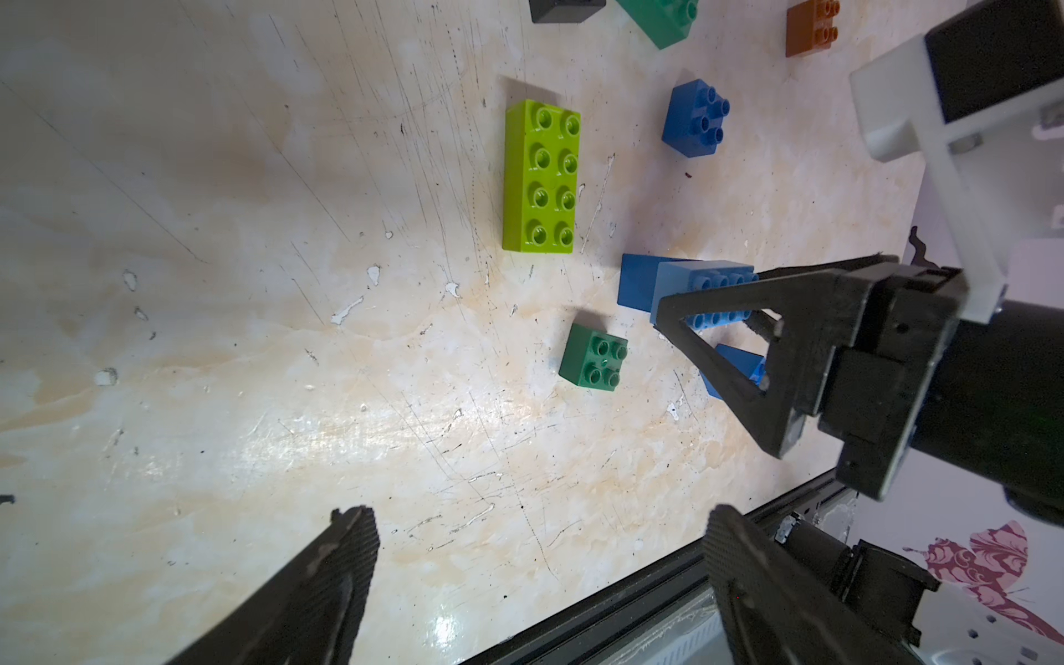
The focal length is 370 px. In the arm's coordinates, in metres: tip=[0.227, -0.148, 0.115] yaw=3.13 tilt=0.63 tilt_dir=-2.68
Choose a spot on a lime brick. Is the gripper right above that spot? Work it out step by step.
Lime brick: pixel (540, 179)
Going straight down, the gripper lands at: (419, 392)
Gap right in the image ~ 0.057 m
Gap up in the image ~ 0.095 m
Image right, in the arm's axes = (cos(yaw), sin(yaw)) = (cos(3.13), sin(3.13)) = (-1.000, 0.012)
Image up, in the arm's axes = (-sin(yaw), cos(yaw)) = (-0.012, -1.000)
Move = gap right * image right + gap up * image up = 0.057 * (-1.000, 0.012) + 0.095 * (-0.012, -1.000) = (-0.058, -0.094) m
New position = tip + move = (0.227, -0.148) + (-0.058, -0.094) = (0.169, -0.242) m
Length of the move = sqrt((-0.058)**2 + (-0.094)**2) = 0.110 m
Lined up (within 0.02 m)? 0.110 >= 0.02, so no
